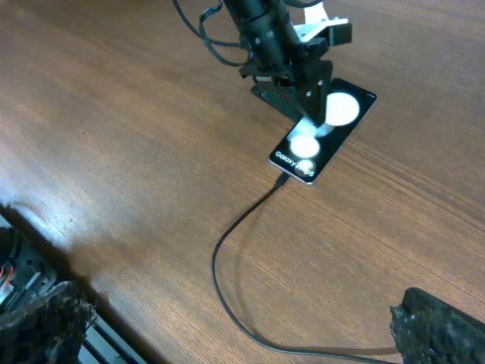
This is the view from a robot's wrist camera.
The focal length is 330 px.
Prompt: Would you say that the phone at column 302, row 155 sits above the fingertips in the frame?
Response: yes

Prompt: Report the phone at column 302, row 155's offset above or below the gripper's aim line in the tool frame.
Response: 7.9 cm down

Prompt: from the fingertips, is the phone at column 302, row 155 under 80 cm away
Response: yes

